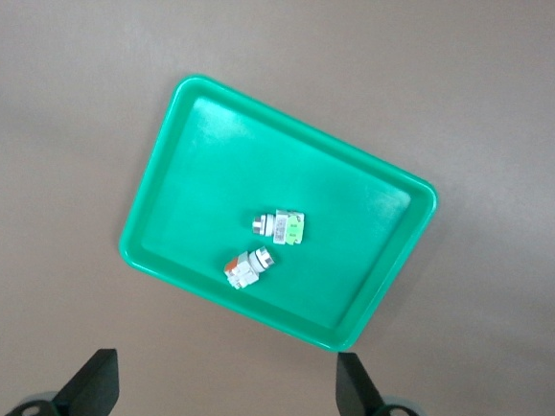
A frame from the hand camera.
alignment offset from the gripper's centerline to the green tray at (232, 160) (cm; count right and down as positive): -1, -13
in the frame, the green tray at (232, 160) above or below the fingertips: above
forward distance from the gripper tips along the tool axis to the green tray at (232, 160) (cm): 31
